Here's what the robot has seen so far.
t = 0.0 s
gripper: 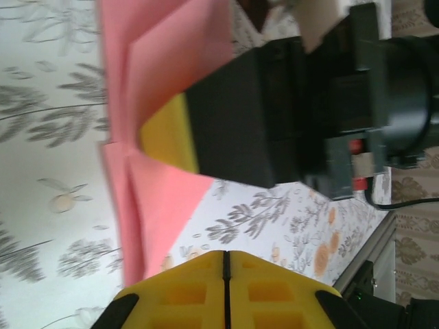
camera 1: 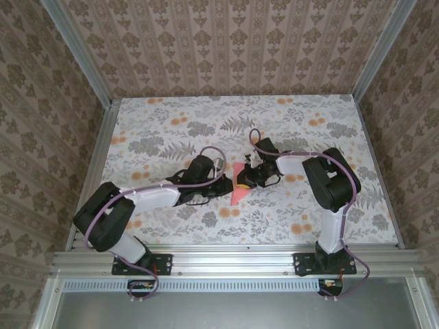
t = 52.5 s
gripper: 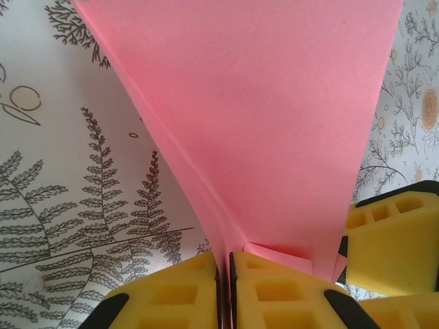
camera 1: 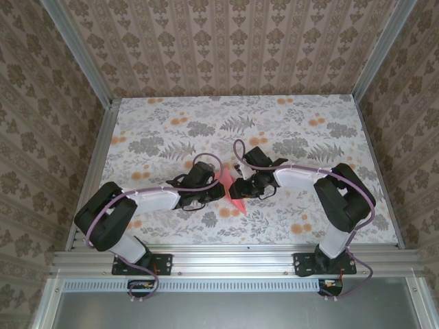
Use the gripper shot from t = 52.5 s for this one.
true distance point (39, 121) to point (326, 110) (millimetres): 100
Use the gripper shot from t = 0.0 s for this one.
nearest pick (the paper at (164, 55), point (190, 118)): point (190, 118)
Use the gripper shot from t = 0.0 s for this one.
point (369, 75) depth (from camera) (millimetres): 90
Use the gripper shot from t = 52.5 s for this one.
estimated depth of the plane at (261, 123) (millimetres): 107
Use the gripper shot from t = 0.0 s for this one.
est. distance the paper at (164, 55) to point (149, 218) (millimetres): 92
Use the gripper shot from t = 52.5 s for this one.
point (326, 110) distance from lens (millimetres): 105
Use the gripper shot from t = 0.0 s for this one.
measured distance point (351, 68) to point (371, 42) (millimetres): 10
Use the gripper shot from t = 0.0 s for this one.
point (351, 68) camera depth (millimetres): 94
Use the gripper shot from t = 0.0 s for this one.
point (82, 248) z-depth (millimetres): 123
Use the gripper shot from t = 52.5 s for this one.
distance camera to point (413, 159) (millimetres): 245
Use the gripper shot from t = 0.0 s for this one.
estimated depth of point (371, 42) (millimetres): 89
